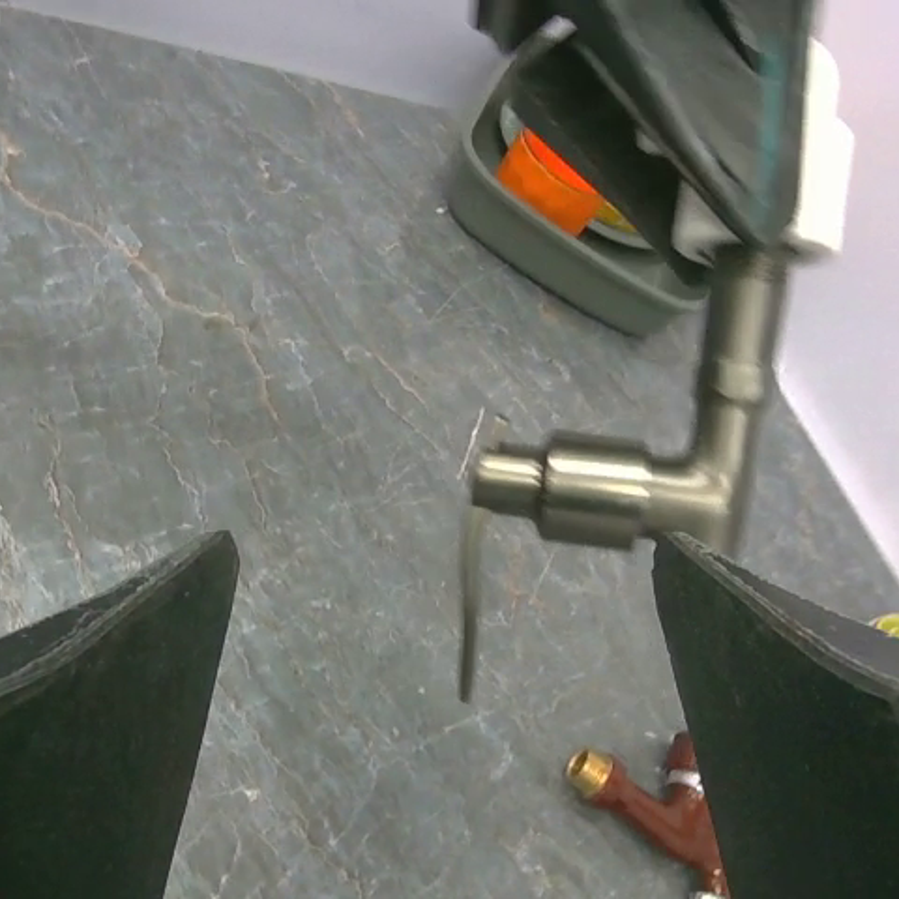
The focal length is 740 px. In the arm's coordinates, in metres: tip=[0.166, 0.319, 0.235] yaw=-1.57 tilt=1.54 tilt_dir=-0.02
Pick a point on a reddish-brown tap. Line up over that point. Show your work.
Reddish-brown tap: at (675, 823)
Going straight down, the gripper lands at: (210, 794)
Gap right in the picture ≈ 0.230 m
Gap up in the picture ≈ 0.003 m
Picture right, in the arm's axes = (cos(yaw), sin(yaw)) = (cos(-1.57), sin(-1.57)) = (0.001, -1.000)
Picture up, in the arm's axes = (-sin(yaw), cos(yaw)) = (1.000, 0.001)
Move = gap right × picture right + gap up × picture up = 0.230 × (0.001, -1.000) + 0.003 × (1.000, 0.001) = (0.003, -0.230) m
New position = tip + move = (0.166, 0.319) + (0.003, -0.230) = (0.169, 0.089) m
Distance to move = √(0.003² + (-0.230)²) = 0.230 m
Lined up to begin with (within 0.02 m)? 0.230 ≥ 0.02, so no
